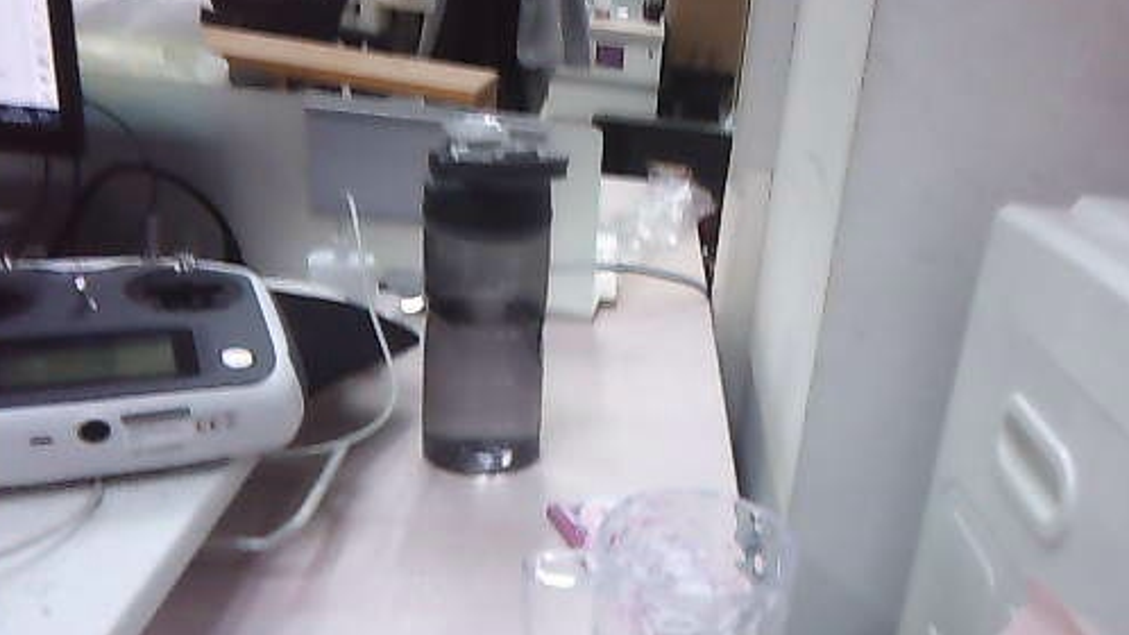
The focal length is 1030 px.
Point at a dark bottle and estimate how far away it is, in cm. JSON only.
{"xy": [486, 193], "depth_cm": 56.0}
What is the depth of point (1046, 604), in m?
0.433
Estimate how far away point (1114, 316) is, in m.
0.391
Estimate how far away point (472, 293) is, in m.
0.581
